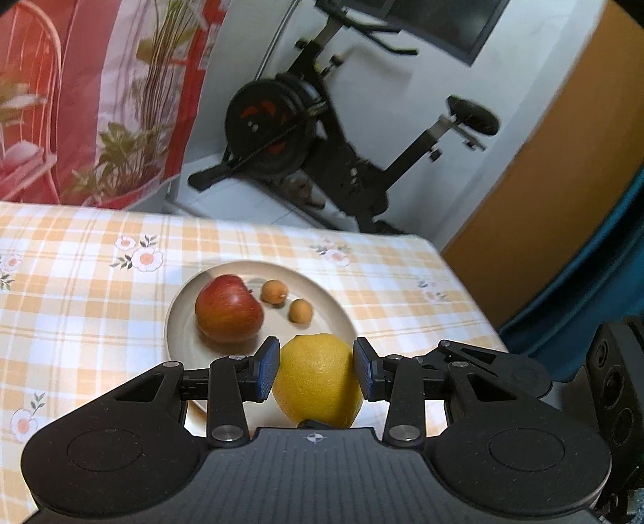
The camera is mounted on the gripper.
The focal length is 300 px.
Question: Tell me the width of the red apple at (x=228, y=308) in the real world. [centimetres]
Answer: 6.3 centimeters

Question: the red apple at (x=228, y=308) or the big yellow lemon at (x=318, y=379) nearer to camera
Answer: the big yellow lemon

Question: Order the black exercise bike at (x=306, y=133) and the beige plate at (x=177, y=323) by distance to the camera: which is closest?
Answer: the beige plate

